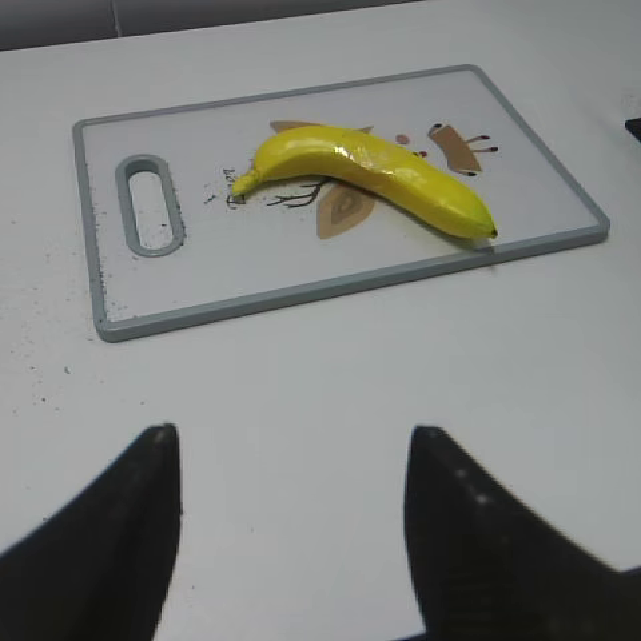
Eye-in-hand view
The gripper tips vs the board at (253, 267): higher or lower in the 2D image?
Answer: lower
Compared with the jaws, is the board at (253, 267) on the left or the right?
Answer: left
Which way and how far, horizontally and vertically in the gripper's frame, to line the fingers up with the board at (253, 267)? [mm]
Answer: left 24, down 62
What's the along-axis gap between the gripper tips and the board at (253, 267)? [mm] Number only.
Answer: 325
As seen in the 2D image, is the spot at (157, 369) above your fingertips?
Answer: yes
